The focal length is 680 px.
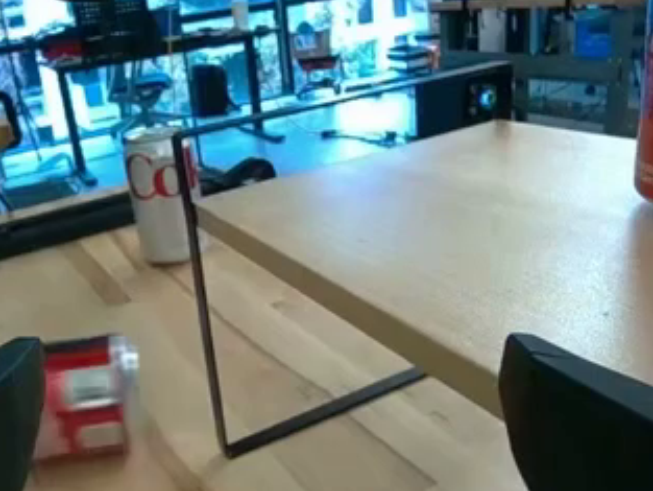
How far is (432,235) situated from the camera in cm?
26.6

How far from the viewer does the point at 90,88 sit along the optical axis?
381.8cm

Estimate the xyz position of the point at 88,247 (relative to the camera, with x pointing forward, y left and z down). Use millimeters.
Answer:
(714, 263, 2)

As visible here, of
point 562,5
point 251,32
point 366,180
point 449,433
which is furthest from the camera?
point 251,32

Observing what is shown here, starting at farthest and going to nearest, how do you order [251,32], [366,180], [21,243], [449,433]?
1. [251,32]
2. [21,243]
3. [449,433]
4. [366,180]

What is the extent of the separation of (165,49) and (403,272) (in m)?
3.999

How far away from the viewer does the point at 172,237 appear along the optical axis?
25.19 inches

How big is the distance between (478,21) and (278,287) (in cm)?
397.4

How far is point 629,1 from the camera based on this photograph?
319.5 cm

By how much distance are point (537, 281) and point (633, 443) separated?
14.0cm

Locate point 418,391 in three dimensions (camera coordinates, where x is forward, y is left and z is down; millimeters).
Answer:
(412, -53, 87)

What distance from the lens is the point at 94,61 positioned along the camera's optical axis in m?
3.749

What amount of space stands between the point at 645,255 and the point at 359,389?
0.218m

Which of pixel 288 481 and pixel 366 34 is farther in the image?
pixel 366 34

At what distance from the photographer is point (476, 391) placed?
0.582ft

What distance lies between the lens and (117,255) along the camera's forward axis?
678 mm

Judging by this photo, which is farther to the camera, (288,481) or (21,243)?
(21,243)

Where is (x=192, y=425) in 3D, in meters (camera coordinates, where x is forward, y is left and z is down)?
(0.404, 0.082, 0.110)

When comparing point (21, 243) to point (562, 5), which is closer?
point (21, 243)

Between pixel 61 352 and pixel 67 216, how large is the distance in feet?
1.477

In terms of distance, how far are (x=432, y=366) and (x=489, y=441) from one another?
199 millimetres

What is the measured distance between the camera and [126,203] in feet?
2.651

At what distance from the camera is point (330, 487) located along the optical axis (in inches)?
13.72
